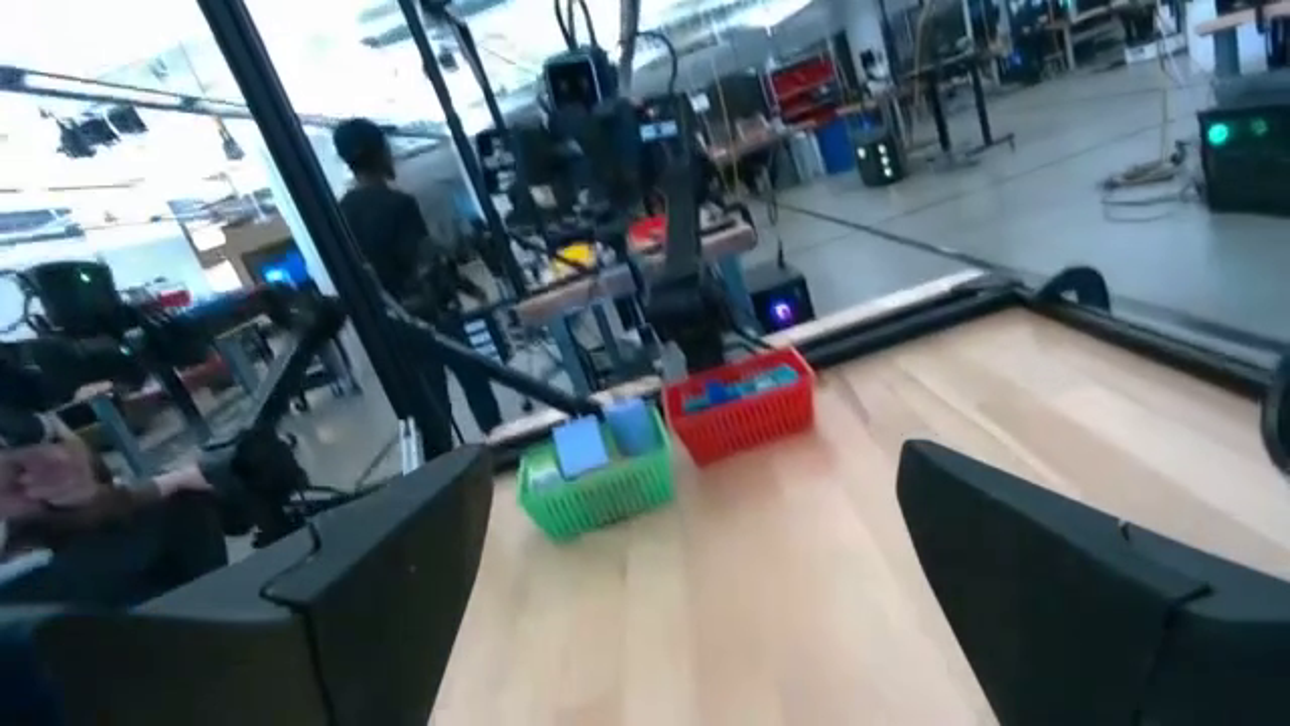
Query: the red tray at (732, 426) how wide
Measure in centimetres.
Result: 14.4 cm
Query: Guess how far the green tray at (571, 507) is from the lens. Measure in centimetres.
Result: 60.6 cm
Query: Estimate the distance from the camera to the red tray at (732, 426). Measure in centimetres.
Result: 65.0 cm
